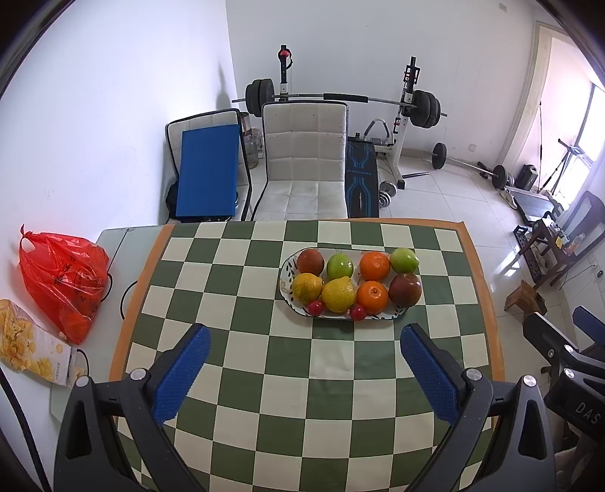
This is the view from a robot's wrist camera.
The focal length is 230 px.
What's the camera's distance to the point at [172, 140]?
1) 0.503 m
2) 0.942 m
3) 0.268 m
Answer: 2) 0.942 m
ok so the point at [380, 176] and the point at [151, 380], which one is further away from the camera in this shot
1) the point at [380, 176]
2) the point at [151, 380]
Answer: 1) the point at [380, 176]
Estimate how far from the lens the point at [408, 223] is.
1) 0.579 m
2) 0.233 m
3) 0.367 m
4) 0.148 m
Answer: 1) 0.579 m
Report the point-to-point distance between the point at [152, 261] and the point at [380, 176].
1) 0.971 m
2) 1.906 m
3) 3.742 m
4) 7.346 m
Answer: 2) 1.906 m
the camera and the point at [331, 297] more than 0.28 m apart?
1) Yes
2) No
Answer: 1) Yes
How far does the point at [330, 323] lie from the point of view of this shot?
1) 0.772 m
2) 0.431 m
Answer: 2) 0.431 m
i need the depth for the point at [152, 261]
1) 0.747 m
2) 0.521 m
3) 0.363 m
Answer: 2) 0.521 m
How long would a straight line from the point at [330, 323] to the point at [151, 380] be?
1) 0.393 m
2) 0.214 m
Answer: 1) 0.393 m
